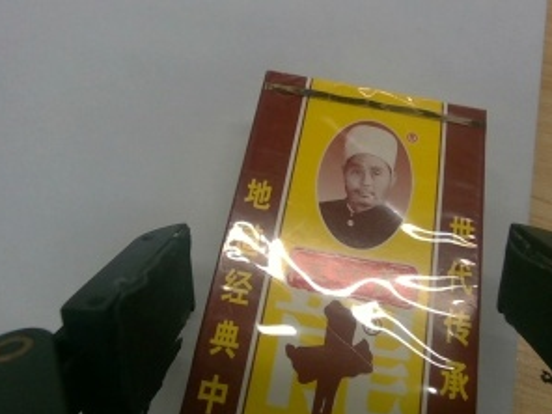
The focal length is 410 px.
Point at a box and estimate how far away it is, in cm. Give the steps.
Position in the image: (336, 353)
Endpoints: (218, 259), (479, 269)
Apparent size = √((479 − 218)² + (269 − 259)²) = 261 px
Real size ≈ 5.8 cm
Distance from the camera = focal length × real size ÷ apparent size = 410 × 5.8 ÷ 261 = 9.1 cm
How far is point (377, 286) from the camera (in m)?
0.089
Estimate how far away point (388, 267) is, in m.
0.090
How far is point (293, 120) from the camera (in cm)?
10.1
